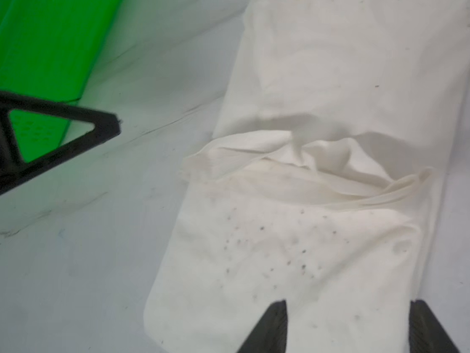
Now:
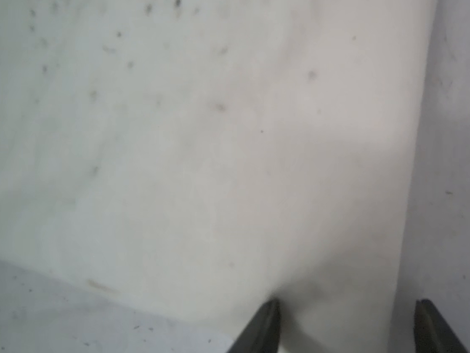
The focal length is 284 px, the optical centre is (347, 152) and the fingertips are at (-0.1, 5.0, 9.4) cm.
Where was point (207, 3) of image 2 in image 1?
[317, 274]
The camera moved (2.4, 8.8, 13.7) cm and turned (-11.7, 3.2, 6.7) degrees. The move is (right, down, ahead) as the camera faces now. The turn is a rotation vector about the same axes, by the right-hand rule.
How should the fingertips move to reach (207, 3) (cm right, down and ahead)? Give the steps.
Same point in image 1: (317, 274)
Lens distortion: small, but non-square pixels can throw off triangulation
Estimated depth ≈ 9.6 cm
Right of the camera ≈ -4.7 cm
Down from the camera ≈ -4.7 cm
From the fingertips = (right, down, depth) - fingertips = (-4.7, -4.7, 9.6) - (-0.1, 5.0, 9.4) = (-4.6, -9.7, 0.2) cm
Between the fingers? no
